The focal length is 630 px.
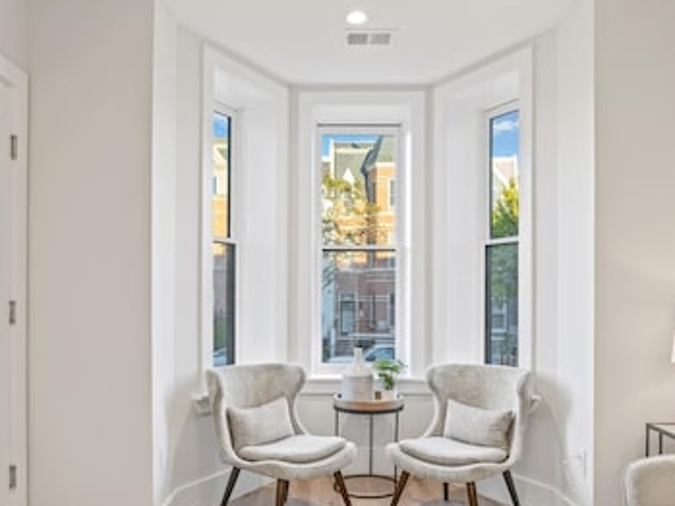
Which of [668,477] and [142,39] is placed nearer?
[668,477]

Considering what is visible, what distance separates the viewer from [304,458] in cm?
307

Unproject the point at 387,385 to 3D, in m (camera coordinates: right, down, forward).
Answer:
(0.30, 0.81, 3.75)

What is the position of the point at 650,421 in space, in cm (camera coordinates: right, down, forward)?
(147, 81, 299)

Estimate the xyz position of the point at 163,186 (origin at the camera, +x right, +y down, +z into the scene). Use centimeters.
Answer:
(-86, -32, 308)

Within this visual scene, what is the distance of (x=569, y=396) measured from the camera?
3.23 meters

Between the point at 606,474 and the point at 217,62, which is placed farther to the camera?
the point at 217,62

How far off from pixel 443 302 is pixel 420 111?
4.21 ft

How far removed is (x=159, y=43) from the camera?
3.06 m

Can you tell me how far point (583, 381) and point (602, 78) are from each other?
57.0 inches

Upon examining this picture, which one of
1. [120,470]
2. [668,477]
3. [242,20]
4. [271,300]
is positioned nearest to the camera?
[668,477]

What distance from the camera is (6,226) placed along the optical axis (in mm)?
2712

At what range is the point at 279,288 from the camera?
4.11m

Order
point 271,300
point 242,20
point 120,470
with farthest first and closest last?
point 271,300, point 242,20, point 120,470

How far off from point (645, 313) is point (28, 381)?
2901 millimetres

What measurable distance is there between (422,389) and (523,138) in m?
1.68

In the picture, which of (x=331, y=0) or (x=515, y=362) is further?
(x=515, y=362)

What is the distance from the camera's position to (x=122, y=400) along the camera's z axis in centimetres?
280

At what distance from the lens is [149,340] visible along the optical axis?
2.83 metres

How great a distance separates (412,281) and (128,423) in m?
2.14

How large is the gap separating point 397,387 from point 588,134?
192 cm

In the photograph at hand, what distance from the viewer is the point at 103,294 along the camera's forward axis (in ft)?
9.31

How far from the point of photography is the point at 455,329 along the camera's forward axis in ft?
13.7
